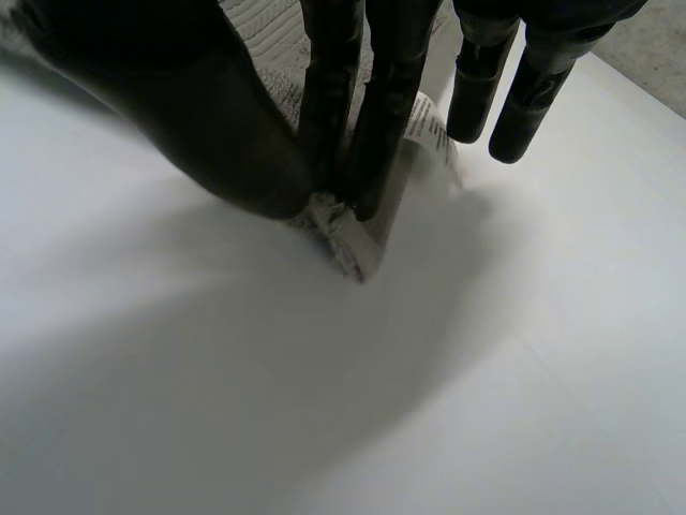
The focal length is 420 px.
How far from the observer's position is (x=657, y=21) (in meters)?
0.499

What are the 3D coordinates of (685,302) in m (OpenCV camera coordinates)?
(0.248, 0.034, 0.300)

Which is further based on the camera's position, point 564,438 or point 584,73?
point 584,73

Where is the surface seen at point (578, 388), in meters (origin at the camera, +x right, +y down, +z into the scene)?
(0.141, 0.080, 0.247)

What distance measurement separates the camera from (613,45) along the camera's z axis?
1.757 feet

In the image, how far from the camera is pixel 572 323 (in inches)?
10.60

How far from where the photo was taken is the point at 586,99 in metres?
0.440

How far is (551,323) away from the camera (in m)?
0.266

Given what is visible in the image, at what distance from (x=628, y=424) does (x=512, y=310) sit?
0.090 m

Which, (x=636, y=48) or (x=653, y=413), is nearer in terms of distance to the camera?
(x=653, y=413)

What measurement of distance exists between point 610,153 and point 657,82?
0.223 meters

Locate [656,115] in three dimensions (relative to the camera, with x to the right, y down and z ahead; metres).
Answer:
(0.357, -0.156, 0.470)

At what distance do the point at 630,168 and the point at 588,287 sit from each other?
0.546ft

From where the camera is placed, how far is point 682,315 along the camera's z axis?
292 mm

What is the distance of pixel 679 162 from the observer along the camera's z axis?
415 millimetres

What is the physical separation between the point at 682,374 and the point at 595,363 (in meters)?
0.062

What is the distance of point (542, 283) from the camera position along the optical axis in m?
0.279

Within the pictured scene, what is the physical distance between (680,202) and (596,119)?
110 millimetres

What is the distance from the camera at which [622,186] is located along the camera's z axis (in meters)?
0.360

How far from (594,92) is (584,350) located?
328 mm
